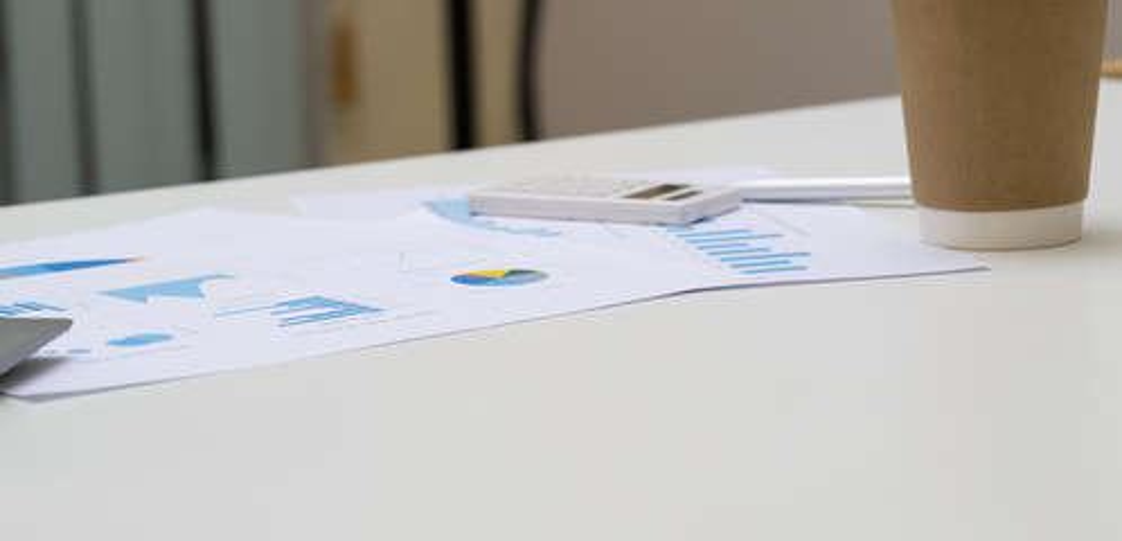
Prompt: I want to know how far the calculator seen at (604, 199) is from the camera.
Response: 87.0 centimeters

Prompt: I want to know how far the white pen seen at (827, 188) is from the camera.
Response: 88.5 centimeters

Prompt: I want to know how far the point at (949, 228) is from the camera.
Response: 76.6 centimeters

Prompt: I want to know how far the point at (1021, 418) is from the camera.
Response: 58.6 centimeters

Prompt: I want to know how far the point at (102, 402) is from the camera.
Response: 62.3 centimeters

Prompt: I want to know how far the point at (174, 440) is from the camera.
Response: 59.2 centimeters

